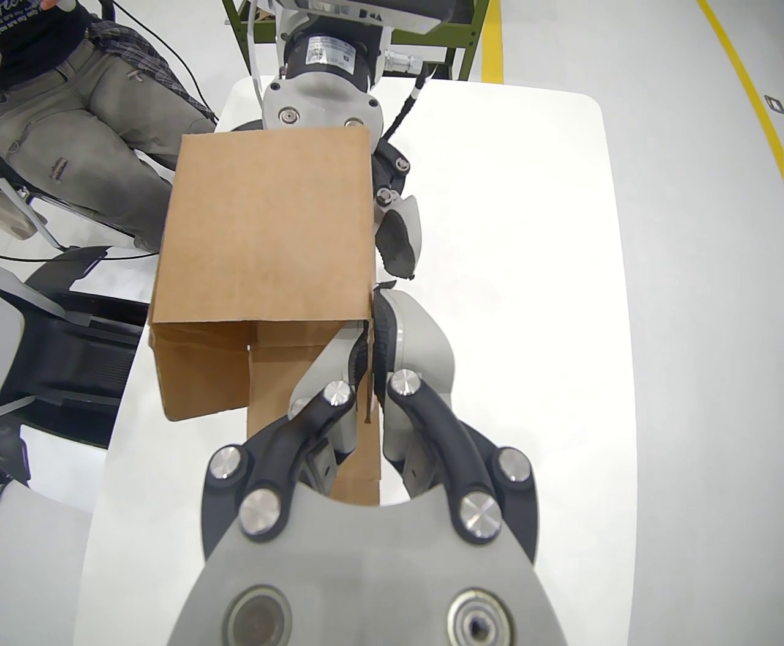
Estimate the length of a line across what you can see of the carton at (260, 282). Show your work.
Actual size: about 8.0 cm
Edges: (155, 285), (374, 280)
Apparent size = sqrt((374 - 155)^2 + (285 - 280)^2) = 219 px
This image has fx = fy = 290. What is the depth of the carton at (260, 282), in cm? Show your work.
Depth = focal length * actual size / apparent size = 290 * 8.0 / 219 = 10.6 cm
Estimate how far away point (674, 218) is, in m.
1.02
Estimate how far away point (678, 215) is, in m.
1.03
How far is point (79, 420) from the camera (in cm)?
59.4
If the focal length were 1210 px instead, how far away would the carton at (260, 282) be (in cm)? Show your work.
Depth = focal length * actual size / apparent size = 1210 * 8.0 / 219 = 44.2 cm
